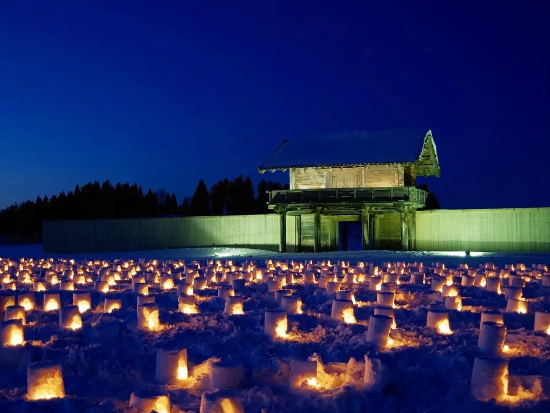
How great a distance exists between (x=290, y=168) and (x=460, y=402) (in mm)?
26970

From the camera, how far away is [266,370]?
237 inches

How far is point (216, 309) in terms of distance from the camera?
964cm

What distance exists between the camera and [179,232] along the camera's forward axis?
34391mm

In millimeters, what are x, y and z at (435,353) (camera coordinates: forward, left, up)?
(6612, -1853, -1705)

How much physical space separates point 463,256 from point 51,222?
25015mm

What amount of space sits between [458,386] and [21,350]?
485 cm

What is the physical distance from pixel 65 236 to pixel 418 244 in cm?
2173

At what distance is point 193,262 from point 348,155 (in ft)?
44.3

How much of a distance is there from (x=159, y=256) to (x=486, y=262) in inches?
599

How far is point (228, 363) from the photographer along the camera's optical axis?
18.4ft

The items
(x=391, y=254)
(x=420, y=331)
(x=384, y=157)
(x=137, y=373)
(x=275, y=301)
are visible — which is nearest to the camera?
(x=137, y=373)

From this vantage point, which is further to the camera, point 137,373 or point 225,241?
point 225,241

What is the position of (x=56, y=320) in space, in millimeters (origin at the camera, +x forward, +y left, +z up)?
(8454, 3396, -1776)

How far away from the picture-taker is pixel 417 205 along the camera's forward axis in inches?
1161

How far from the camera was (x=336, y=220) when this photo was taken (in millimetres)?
33640

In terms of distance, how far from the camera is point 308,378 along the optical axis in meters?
5.58

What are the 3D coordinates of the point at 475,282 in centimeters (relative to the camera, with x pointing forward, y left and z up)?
(1326, -462, -176)

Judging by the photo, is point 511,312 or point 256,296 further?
point 256,296

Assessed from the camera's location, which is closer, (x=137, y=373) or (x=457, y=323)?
(x=137, y=373)

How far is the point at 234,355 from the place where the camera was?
657cm

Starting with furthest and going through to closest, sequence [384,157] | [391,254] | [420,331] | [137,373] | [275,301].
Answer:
1. [384,157]
2. [391,254]
3. [275,301]
4. [420,331]
5. [137,373]

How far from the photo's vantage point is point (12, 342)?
6.83 m
